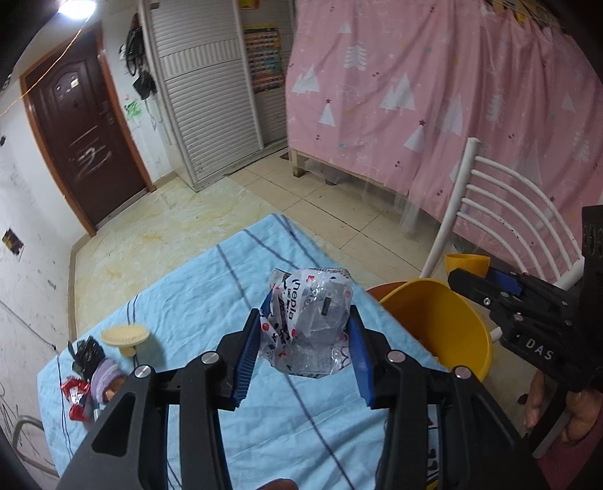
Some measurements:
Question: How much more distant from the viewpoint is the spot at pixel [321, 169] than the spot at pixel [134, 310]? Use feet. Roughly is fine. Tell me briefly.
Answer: 5 ft.

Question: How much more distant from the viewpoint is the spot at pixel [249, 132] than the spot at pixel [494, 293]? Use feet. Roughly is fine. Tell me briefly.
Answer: 6 ft.

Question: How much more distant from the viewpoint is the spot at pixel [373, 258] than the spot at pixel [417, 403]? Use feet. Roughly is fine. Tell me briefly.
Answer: 4 ft.

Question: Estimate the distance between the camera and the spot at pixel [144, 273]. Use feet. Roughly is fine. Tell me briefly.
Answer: 4 ft.

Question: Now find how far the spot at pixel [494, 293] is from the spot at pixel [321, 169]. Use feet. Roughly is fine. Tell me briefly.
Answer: roughly 5 ft

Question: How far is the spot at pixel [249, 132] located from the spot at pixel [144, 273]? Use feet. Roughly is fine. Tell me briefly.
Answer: Estimated: 5 ft.

